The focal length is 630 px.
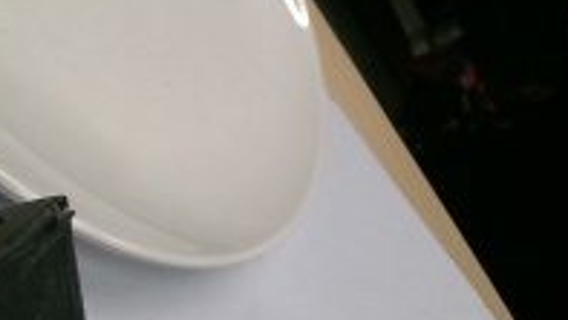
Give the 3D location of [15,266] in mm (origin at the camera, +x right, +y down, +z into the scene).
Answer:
(-31, 12, 74)

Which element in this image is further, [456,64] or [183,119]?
[456,64]

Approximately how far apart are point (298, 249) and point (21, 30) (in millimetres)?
124

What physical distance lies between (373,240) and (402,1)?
1370 millimetres

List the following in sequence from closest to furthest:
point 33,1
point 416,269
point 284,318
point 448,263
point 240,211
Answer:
point 33,1 < point 240,211 < point 284,318 < point 416,269 < point 448,263

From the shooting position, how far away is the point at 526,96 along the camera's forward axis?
1.026 meters

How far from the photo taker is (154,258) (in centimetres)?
14.4

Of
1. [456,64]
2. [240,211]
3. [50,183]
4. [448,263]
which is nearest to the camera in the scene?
[50,183]

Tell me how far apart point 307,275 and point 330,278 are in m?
0.018

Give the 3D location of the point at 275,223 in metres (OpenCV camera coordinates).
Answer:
(-0.002, 0.020, 0.197)

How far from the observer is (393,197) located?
13.43 inches

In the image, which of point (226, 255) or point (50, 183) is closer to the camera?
point (50, 183)

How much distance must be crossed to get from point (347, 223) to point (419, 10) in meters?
1.438

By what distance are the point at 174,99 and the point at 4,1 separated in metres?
0.055

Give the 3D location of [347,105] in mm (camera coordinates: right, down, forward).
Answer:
(37, -31, 363)

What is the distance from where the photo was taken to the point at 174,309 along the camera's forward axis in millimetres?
170

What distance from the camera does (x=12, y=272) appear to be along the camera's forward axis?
7.4 cm

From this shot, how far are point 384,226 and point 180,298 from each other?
0.539 ft

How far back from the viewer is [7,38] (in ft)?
0.492

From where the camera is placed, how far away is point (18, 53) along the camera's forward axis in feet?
0.497

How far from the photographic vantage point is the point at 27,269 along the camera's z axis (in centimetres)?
7.7

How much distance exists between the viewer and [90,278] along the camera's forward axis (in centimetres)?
15.1

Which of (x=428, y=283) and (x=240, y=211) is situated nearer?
(x=240, y=211)
